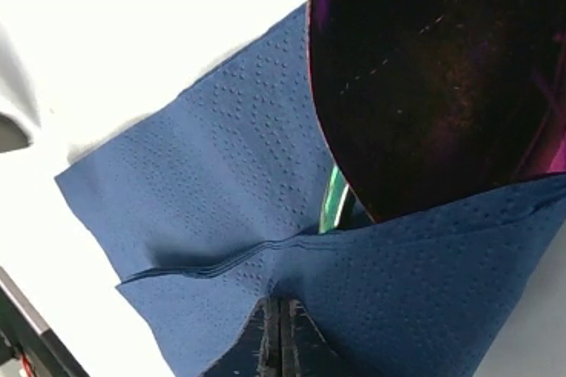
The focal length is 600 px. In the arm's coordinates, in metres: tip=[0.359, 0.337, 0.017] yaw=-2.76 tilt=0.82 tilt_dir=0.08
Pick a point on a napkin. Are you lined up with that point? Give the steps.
Napkin: pixel (434, 298)
Spot straight below the gripper: (303, 293)
Error right in the image: about 0.041 m
Error up in the image: about 0.031 m
Image right, in the arm's axes = (cos(yaw), sin(yaw)) = (cos(-2.76), sin(-2.76)) = (-0.928, -0.372)
Image up, in the arm's axes = (-sin(yaw), cos(yaw)) = (0.372, -0.928)
Move = error right * image right + error up * image up = 0.041 * (-0.928, -0.372) + 0.031 * (0.372, -0.928) = (-0.027, -0.044) m
New position = tip + move = (0.359, 0.337) + (-0.027, -0.044) = (0.332, 0.293) m
Length of the move = sqrt((-0.027)^2 + (-0.044)^2) = 0.052 m
Lined up (within 0.02 m)? 0.052 >= 0.02, so no
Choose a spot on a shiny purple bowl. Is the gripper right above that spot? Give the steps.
Shiny purple bowl: pixel (480, 22)
Spot straight below the gripper: (303, 293)
Error right in the image: about 0.039 m
Error up in the image: about 0.079 m
Image right, in the arm's axes = (cos(yaw), sin(yaw)) = (cos(-2.76), sin(-2.76)) = (-0.928, -0.372)
Image up, in the arm's axes = (-sin(yaw), cos(yaw)) = (0.372, -0.928)
Move = error right * image right + error up * image up = 0.039 * (-0.928, -0.372) + 0.079 * (0.372, -0.928) = (-0.007, -0.088) m
New position = tip + move = (0.359, 0.337) + (-0.007, -0.088) = (0.352, 0.249) m
Length of the move = sqrt((-0.007)^2 + (-0.088)^2) = 0.088 m
Lined up (within 0.02 m)? 0.088 >= 0.02, so no
